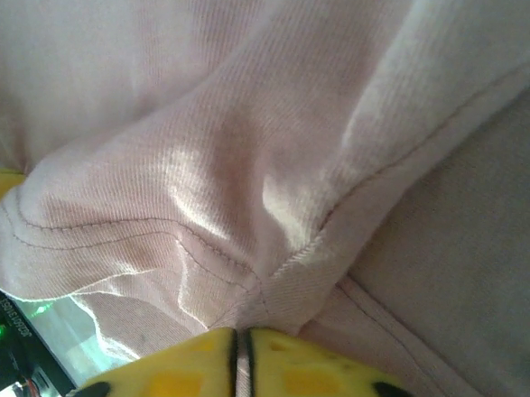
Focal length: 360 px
How far must I translate sideways so my jaws align with the t-shirt at (x=223, y=152)? Report lengths in m. Answer: 0.005 m to the left.
For this image, determine the depth of the t-shirt at (x=223, y=152). Report lengths in m. Answer: 0.078 m.
State the up/down offset of the t-shirt at (x=223, y=152) from the gripper's pointing line in the gripper's own frame. Report lengths in m. Answer: 0.050 m up.
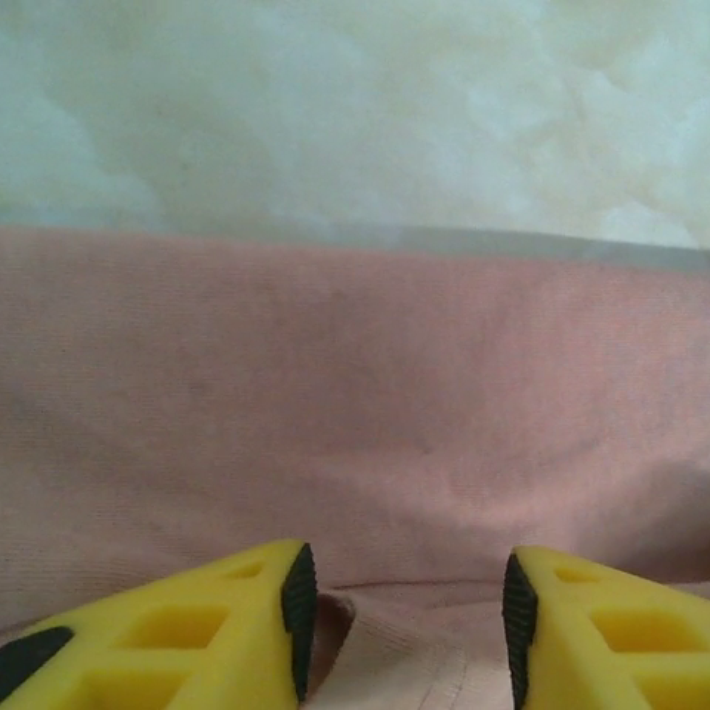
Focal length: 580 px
How far must I translate sideways so my jaws align with the shirt at (x=429, y=400)? Report lengths in m. Answer: 0.004 m to the right.
For this image, determine the depth of the shirt at (x=429, y=400). Report lengths in m. Answer: 0.125 m.
State the up/down offset of the shirt at (x=429, y=400) from the gripper's pointing line in the gripper's own frame. Report lengths in m. Answer: 0.009 m up.
